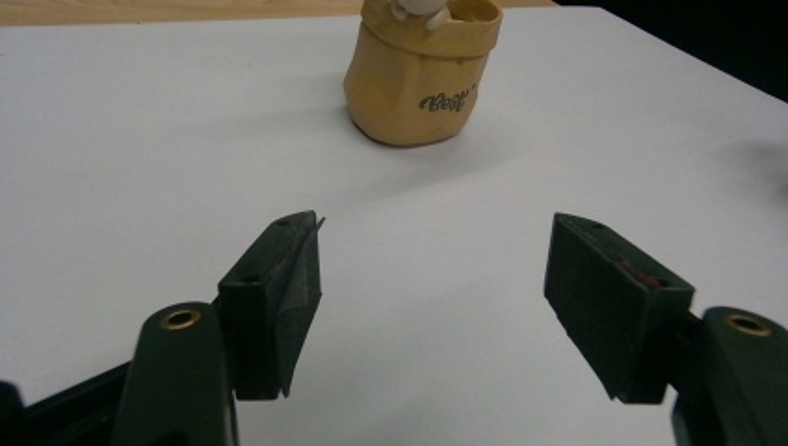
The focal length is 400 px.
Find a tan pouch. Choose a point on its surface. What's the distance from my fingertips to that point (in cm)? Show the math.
Where the fingertips would meet: at (431, 246), depth ≈ 11.2 cm
Tan pouch: at (417, 67), depth ≈ 21.3 cm
Forward = object depth − fingertip depth = 21.3 − 11.2 = 10.1 cm
Right of the fingertips ≈ 0.2 cm
Down from the fingertips ≈ -8.9 cm
Straight-line distance = √(forward² + right² + down²) = √(10.1² + 0.2² + (-8.9)²) = 13.5 cm
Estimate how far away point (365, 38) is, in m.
0.22
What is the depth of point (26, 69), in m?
0.23
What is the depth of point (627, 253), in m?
0.08
